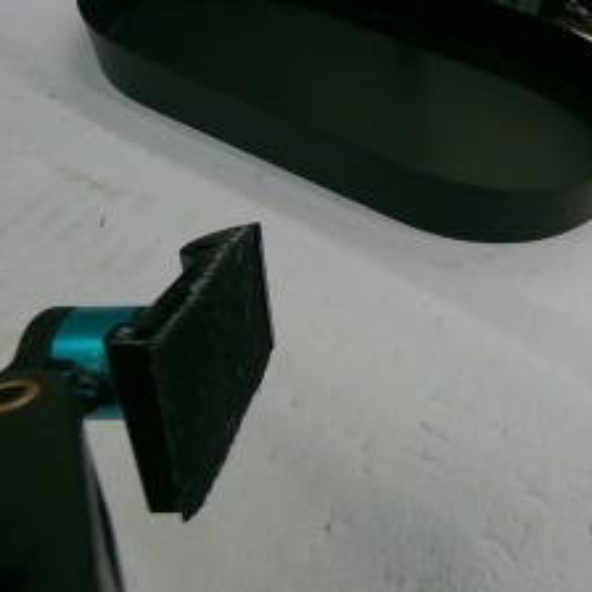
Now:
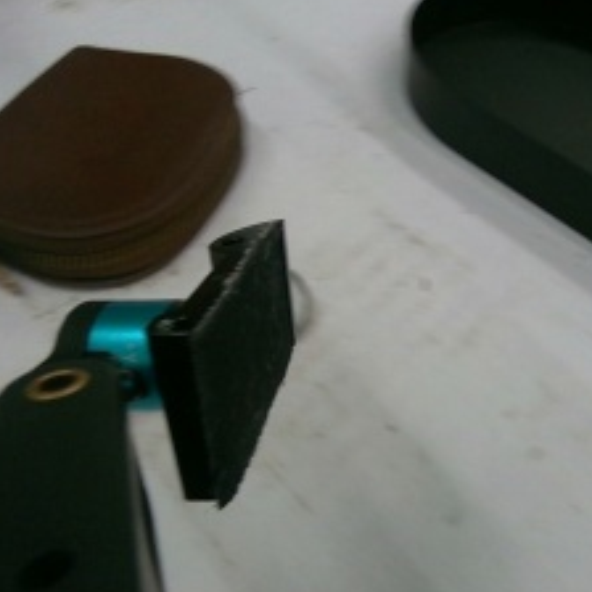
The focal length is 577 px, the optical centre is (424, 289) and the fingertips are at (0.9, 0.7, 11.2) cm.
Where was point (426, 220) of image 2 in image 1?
[109, 167]
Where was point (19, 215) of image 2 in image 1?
out of view
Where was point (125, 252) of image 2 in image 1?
out of view
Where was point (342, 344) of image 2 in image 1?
[12, 284]
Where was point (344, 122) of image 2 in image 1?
[31, 93]
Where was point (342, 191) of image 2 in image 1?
[24, 154]
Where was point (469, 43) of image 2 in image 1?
[171, 8]
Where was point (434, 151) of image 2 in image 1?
[125, 107]
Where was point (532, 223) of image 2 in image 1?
[215, 156]
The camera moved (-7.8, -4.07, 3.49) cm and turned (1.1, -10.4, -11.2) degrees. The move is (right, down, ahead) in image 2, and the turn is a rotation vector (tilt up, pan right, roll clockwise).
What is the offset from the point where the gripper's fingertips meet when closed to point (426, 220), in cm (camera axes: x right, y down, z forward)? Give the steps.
In image 1: (109, 167)
Lens distortion: small
With the camera's turn undone = (109, 167) rotated by (-1.1, 10.4, 11.2) degrees = (260, 142)
Parallax in x = 260 - 426 = -166 px
Pixels from centre = 260 - 424 = -164 px
Depth = (focal length * move right - pixels from centre * move ahead) / parallax = (577 * (-7.8) - (-164) * 3.49) / (-166) = (-4500.6 - (-572.36)) / (-166) = -3928.24 / (-166) = 23.7 cm
Right of the camera = (x - centre x) * depth / focal length = (426 - 424) * 23.7 / 577 = 0.1 cm
Down from the camera = (y - centre y) * depth / focal length = (220 - 289) * 23.7 / 577 = -2.8 cm
From the fingertips = (right, down, depth) - fingertips = (0.1, -2.8, 23.7) - (0.9, 0.7, 11.2) = (-0.8, -3.5, 12.5) cm
Would the fingertips close on that exact spot? no
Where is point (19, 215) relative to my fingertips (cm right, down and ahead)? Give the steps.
In image 1: out of view, so can't triangulate
Estimated depth ~ 18.2 cm
Right of the camera = (x - centre x) * depth / focal length = (19 - 424) * 18.2 / 577 = -12.8 cm
Down from the camera = (y - centre y) * depth / focal length = (215 - 289) * 18.2 / 577 = -2.3 cm
From the fingertips = (right, down, depth) - fingertips = (-12.8, -2.3, 18.2) - (0.9, 0.7, 11.2) = (-13.7, -3.0, 7.0) cm
Would the fingertips close on that exact spot? no
